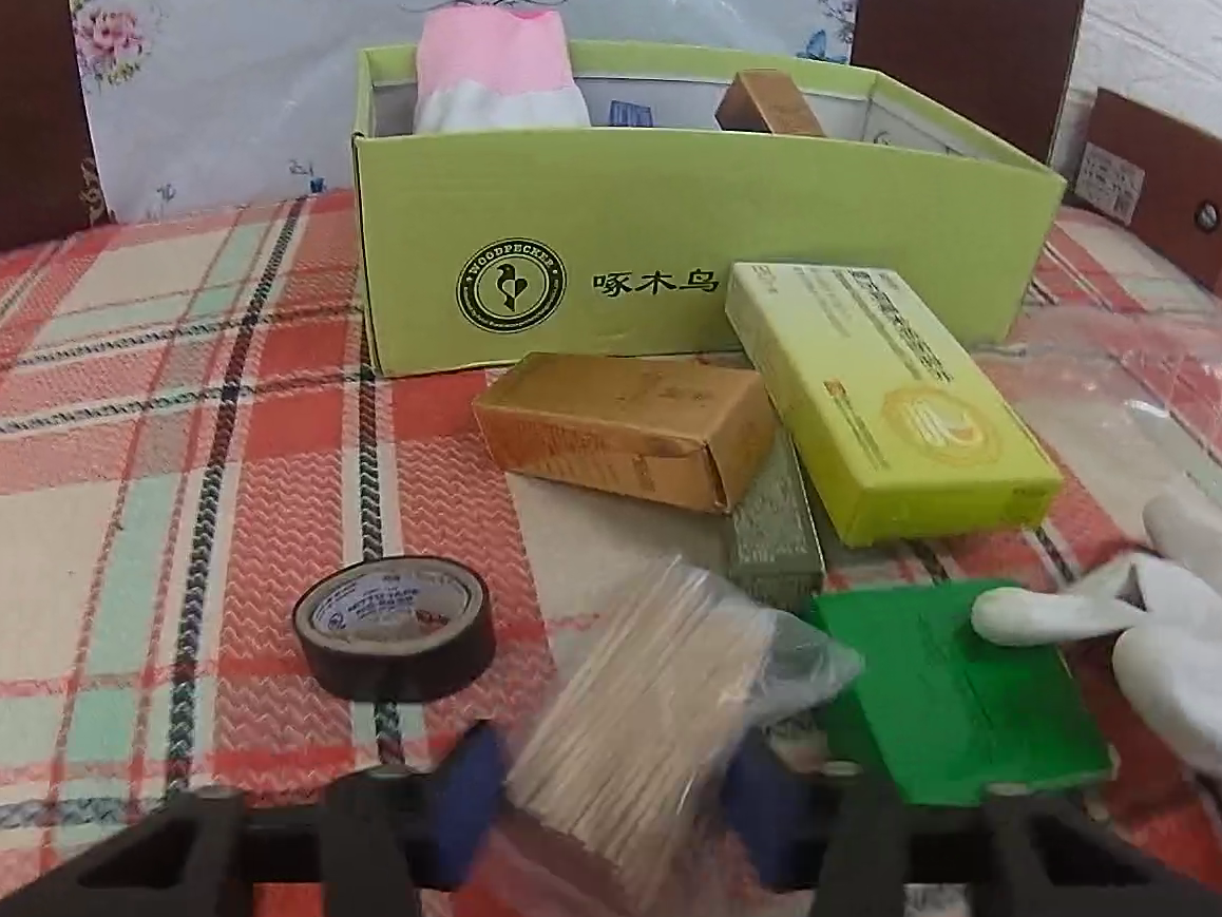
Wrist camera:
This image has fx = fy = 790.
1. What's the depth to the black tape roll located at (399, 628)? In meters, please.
I'd say 0.175m.
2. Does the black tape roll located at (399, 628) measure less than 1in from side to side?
No
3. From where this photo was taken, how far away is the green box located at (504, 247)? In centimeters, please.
Looks like 23.9cm.
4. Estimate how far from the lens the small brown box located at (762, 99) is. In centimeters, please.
27.4cm, roughly.
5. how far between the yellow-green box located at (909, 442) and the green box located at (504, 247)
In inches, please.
Looks like 5.5in.
